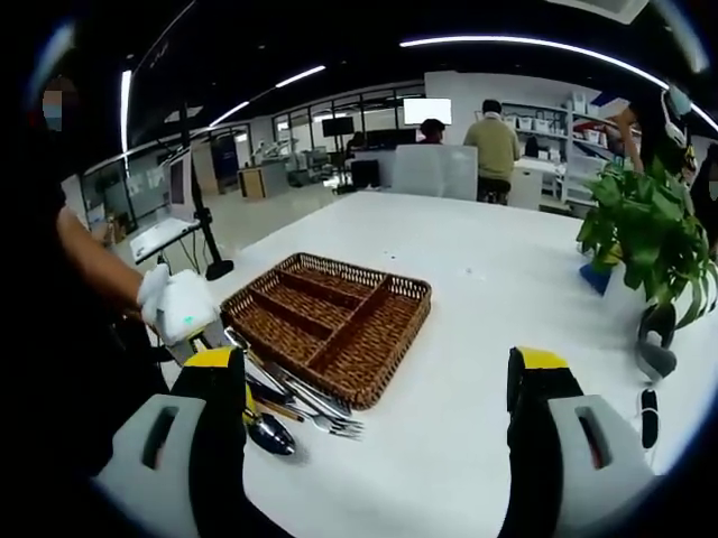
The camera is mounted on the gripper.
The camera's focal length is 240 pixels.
Q: At what distance from the camera does pixel (312, 170) appear? Measure in cm. A rough figure will do. Leave out the unit.
A: 508
Q: At what distance from the camera does pixel (293, 111) appear? Measure in cm. A rough figure will do. Leave out the unit.
A: 523
Q: At what distance from the camera does pixel (568, 303) appear? Measure in cm. A rough figure will do. Leave out the unit.
A: 39
Q: At what distance from the camera does pixel (558, 139) appear? Measure in cm. A rough figure will do. Leave out the unit.
A: 316
Q: At what distance from the camera does pixel (226, 201) appear? Measure in cm. A rough figure will do. Leave out the unit.
A: 495
Q: At what distance from the camera does pixel (364, 348) appear? Measure in cm. A rough figure will do. Leave out the unit.
A: 37
